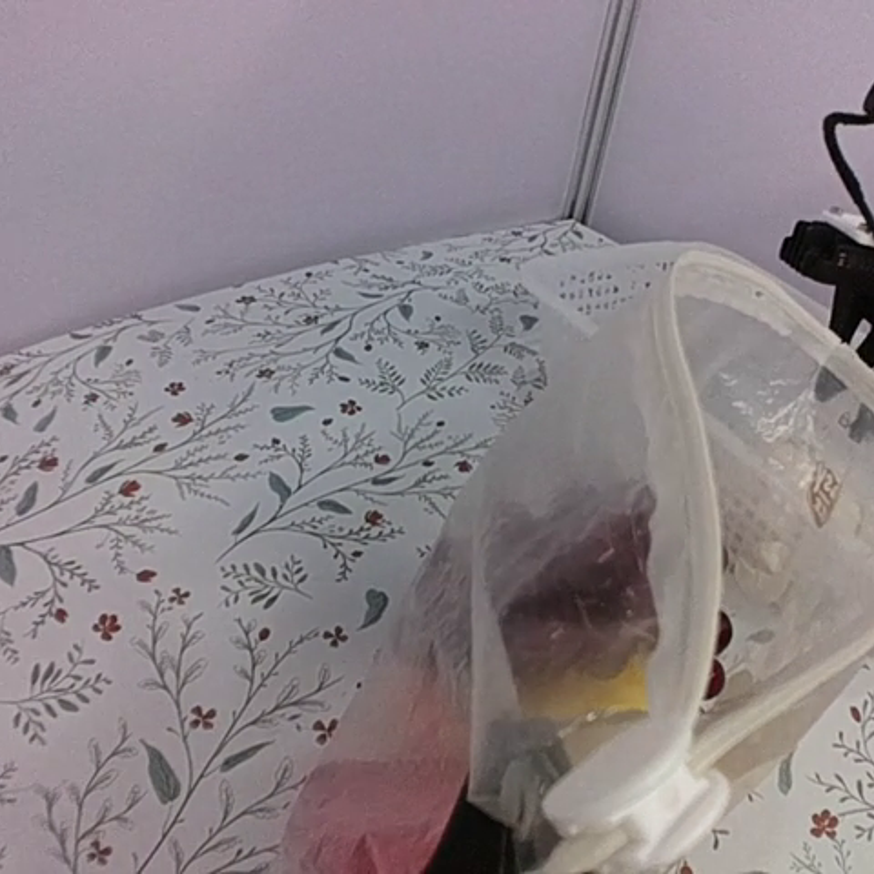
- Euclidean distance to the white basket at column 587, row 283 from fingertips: 17.2 inches
